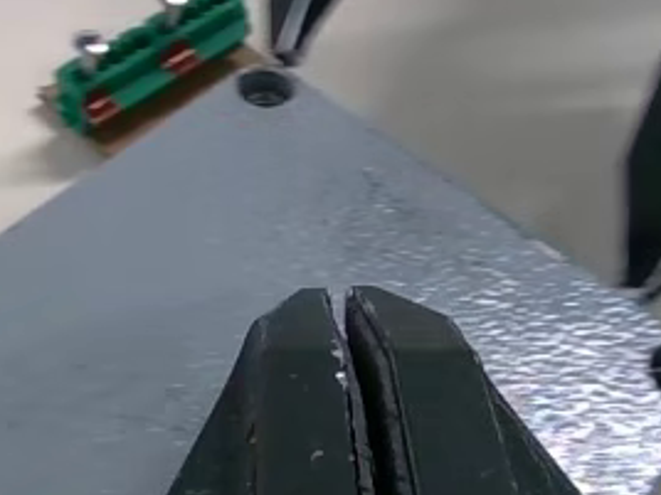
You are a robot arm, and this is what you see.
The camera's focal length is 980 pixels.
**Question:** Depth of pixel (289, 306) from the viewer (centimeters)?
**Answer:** 9.8 cm.

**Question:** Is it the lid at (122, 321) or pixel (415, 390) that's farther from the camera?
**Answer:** The lid at (122, 321).

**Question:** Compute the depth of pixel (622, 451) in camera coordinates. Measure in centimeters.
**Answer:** 10.2 cm.

